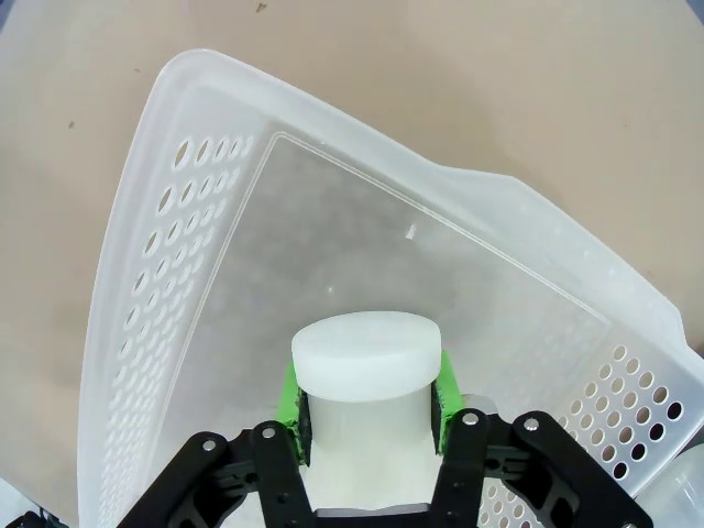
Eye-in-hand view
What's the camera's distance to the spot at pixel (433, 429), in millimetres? 125 millimetres
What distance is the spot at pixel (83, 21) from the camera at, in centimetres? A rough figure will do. 12 centimetres
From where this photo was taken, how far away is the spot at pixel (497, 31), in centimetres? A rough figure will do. 12 centimetres
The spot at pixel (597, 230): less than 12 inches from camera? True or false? true
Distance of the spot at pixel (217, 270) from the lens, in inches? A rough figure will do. 6 inches
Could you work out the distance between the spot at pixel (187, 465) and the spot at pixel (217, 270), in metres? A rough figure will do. 0.09 metres
